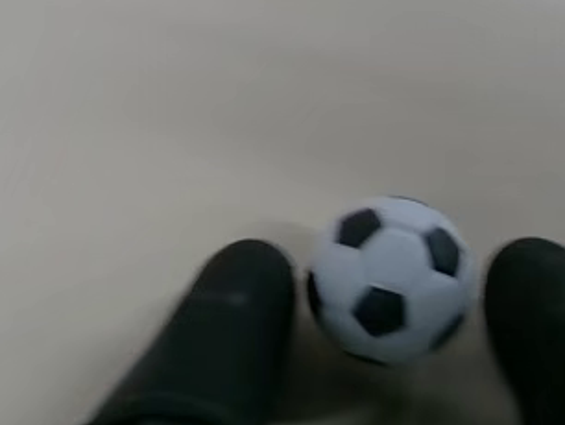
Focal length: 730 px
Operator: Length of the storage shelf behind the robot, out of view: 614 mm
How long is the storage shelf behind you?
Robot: The storage shelf behind me is 614 mm long.
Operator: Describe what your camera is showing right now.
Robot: A black and white soccer ball sits on a plain, pale surface between two dark, rounded gripper fingers. The rest of the surface looks empty, and the picture is a little blurry.
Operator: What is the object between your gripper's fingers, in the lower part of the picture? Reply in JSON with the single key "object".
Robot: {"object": "soccer ball"}
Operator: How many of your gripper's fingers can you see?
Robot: You can see two gripper fingers.
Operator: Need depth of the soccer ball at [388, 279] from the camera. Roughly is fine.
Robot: Depth: 9 cm.
